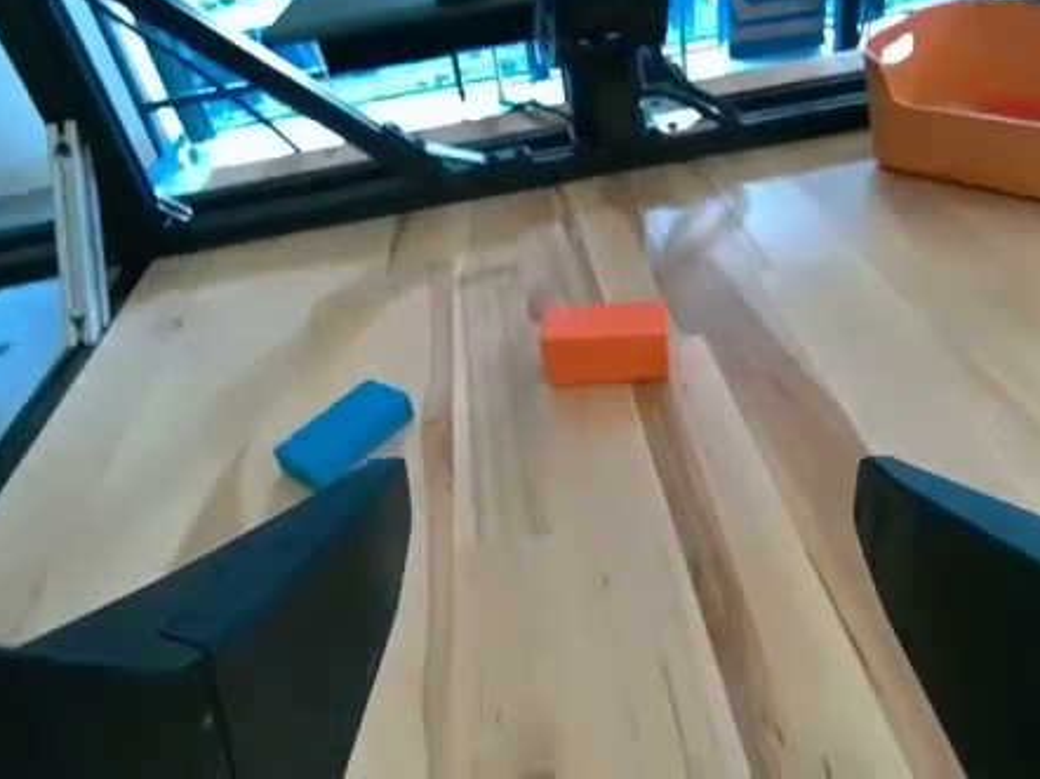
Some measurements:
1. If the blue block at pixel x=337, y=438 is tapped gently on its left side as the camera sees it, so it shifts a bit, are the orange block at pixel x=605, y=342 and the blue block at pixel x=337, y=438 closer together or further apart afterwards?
closer together
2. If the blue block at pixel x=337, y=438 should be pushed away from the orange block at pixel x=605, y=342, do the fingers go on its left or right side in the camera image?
right
